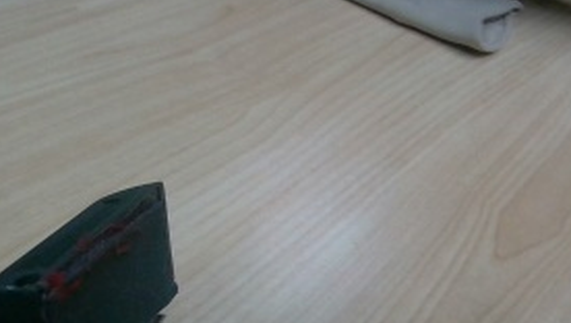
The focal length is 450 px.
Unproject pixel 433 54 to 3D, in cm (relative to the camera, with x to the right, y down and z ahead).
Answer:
(8.9, -6.4, 26.5)

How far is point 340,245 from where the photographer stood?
0.162m

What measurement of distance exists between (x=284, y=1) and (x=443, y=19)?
10.7 centimetres

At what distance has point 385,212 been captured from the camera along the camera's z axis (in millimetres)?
174

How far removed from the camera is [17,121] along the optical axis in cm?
21.5

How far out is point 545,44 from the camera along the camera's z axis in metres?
0.278

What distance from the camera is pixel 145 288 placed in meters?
0.081

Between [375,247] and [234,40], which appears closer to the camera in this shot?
[375,247]

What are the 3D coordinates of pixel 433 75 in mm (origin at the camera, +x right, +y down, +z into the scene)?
(83, -48, 249)

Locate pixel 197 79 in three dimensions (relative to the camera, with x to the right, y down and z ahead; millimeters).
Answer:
(-45, -42, 241)

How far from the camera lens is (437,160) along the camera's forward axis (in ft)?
0.645

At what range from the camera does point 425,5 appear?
0.294 metres

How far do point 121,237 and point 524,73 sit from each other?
0.250 m

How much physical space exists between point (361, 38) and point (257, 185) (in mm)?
140

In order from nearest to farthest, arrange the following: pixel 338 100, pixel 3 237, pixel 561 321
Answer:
pixel 561 321, pixel 3 237, pixel 338 100

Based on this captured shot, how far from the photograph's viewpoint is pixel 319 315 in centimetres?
14.1

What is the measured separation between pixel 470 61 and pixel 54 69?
0.228 metres

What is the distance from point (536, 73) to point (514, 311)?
6.54 inches

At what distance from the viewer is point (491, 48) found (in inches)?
10.47

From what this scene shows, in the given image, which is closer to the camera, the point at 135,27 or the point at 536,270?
the point at 536,270

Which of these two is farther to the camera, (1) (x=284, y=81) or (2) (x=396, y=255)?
(1) (x=284, y=81)

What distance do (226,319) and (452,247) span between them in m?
0.085

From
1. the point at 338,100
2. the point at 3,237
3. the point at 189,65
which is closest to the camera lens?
the point at 3,237
